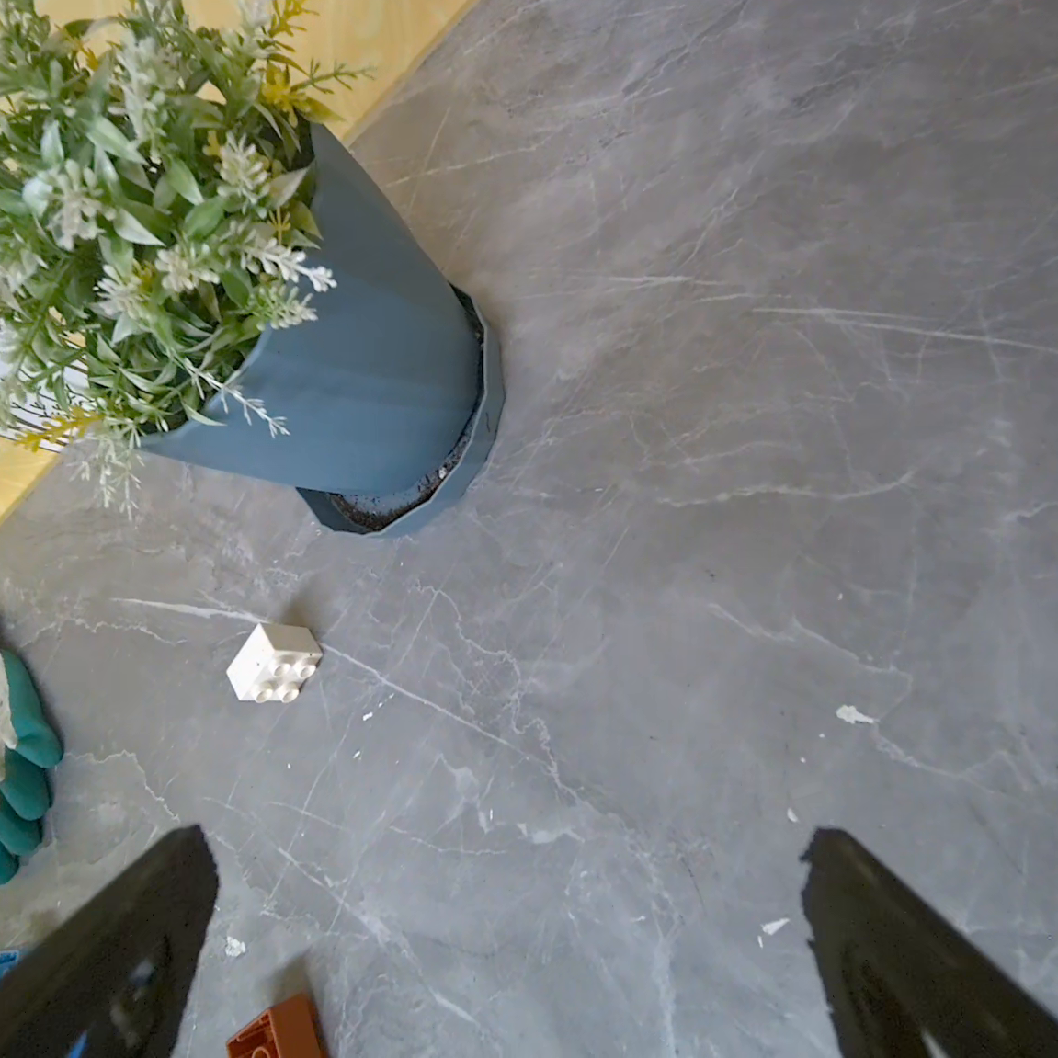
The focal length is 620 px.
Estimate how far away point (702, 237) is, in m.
0.271
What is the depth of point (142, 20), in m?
0.162
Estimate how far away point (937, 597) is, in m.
0.198
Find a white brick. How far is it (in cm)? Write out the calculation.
Position in the image: (275, 676)
Endpoints: (243, 644), (302, 683)
Apparent span = sqrt((302 - 243)**2 + (683 - 644)**2) = 71 px
True span ~ 3.7 cm
Distance = focal length * true span / apparent span = 620 * 3.7 / 71 = 32.3 cm
